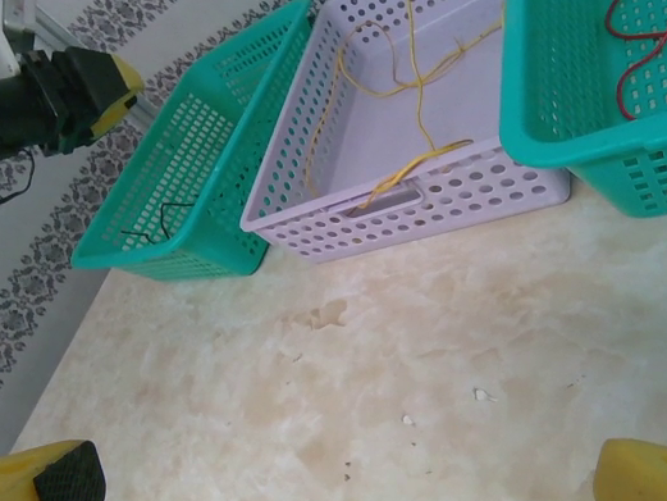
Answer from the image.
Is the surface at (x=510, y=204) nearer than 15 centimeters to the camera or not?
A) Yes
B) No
B) No
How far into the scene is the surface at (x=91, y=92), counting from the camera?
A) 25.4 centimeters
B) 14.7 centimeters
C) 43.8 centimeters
C) 43.8 centimeters
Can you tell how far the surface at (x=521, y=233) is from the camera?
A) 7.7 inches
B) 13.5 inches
B) 13.5 inches
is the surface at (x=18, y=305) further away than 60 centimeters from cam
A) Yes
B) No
A) Yes
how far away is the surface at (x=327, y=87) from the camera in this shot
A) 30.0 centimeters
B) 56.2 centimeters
B) 56.2 centimeters
